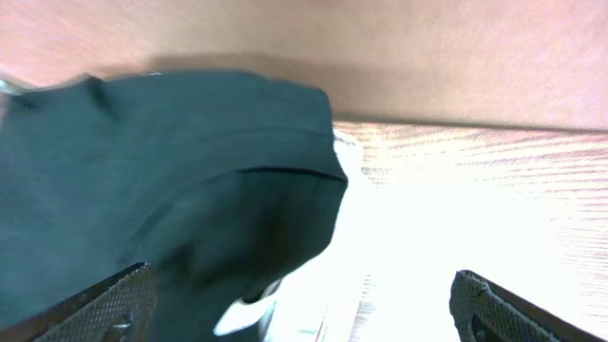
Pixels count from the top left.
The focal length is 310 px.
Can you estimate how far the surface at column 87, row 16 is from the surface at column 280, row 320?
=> 0.236 m
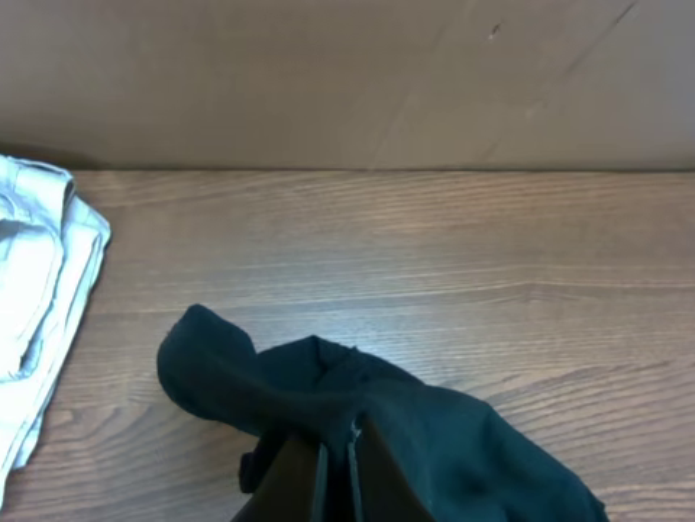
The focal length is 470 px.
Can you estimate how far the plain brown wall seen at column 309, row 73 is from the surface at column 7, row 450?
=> 0.380 m
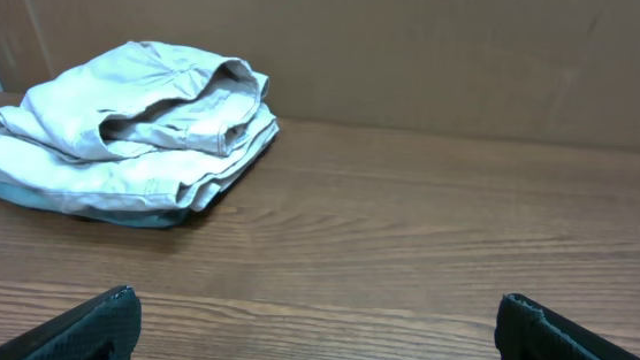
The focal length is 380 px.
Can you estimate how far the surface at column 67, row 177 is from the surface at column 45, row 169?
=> 0.031 m
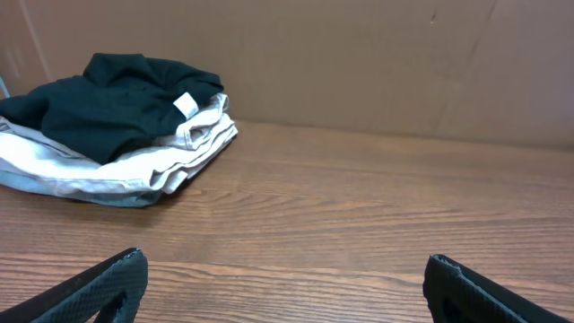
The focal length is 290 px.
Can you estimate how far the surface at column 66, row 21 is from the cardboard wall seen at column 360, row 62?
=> 0.537 m
